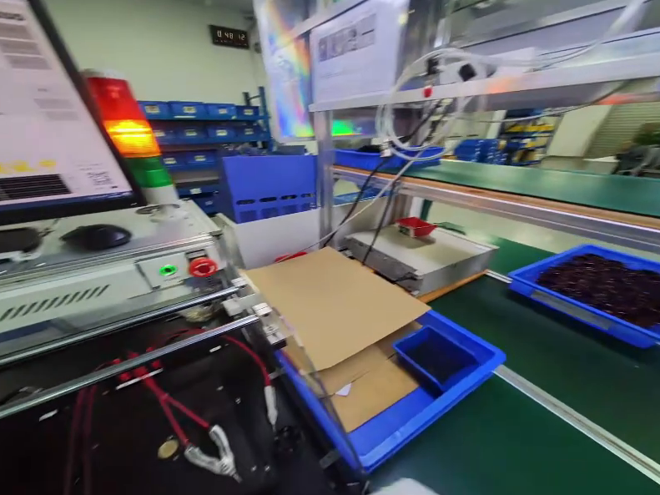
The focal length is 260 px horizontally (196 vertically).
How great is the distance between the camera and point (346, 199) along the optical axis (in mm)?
1208

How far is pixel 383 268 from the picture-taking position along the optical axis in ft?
3.198

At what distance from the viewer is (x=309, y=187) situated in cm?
97.0

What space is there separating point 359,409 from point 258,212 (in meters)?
0.760

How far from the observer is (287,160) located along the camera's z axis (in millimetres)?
852

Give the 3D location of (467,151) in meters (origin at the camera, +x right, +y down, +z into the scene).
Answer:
(3.079, -2.844, 5.866)

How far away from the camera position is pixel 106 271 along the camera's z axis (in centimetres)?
34.1

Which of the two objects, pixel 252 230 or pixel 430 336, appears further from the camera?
pixel 252 230

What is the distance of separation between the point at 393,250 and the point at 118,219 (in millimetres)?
790

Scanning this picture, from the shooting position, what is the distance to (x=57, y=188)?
1.173 feet

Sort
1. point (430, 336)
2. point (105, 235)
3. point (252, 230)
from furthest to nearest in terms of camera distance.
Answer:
point (252, 230), point (430, 336), point (105, 235)

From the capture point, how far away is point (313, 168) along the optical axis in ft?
3.011

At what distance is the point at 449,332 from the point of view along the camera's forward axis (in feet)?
1.931

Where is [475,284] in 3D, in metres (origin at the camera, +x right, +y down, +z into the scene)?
(0.563, 0.187, 1.028)

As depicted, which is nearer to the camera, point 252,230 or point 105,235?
point 105,235

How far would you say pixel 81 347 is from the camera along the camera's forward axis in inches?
25.68

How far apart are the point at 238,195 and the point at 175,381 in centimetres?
66.3

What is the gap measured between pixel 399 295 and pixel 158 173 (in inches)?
25.31

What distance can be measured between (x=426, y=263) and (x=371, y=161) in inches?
18.03

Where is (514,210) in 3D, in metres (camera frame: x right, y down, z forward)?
(0.332, -0.088, 0.476)

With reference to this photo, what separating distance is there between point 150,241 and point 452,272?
0.857 meters

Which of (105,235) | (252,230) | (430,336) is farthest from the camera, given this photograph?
(252,230)
